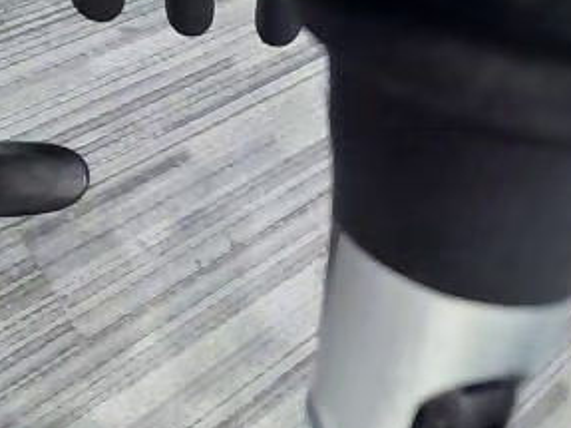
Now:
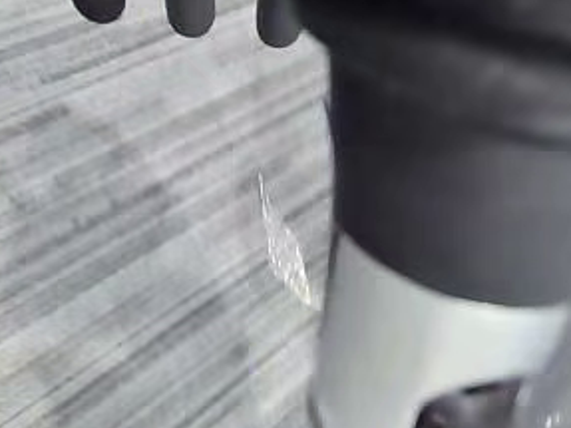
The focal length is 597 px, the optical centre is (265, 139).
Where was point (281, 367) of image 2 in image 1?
hidden
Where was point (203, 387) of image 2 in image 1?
out of view
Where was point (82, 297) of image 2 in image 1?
[208, 338]
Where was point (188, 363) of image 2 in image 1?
hidden
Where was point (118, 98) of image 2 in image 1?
[233, 141]
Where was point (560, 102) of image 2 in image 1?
on the gripper
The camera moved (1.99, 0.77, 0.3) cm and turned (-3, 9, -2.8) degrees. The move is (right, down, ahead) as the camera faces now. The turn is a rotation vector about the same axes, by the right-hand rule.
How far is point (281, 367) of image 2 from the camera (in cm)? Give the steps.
Match in image 1: hidden, so can't triangulate
Estimated depth ≈ 70.2 cm
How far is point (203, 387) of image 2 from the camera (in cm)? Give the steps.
Match in image 1: out of view, so can't triangulate
Estimated depth ≈ 64.4 cm
